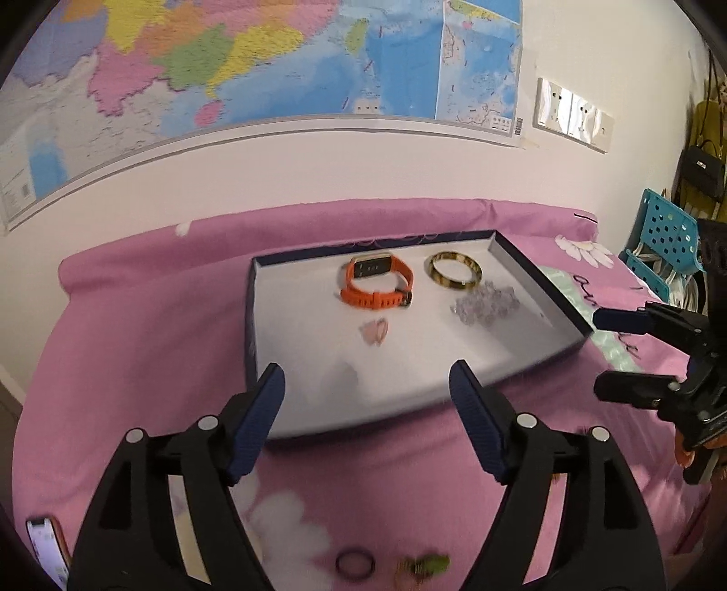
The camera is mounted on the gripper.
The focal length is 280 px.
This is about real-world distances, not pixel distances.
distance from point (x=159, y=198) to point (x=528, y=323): 46.1 centimeters
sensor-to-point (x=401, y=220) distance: 36.2 centimeters
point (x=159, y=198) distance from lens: 27.4 centimeters
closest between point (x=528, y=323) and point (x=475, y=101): point (x=528, y=323)
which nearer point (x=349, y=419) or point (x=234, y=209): point (x=349, y=419)
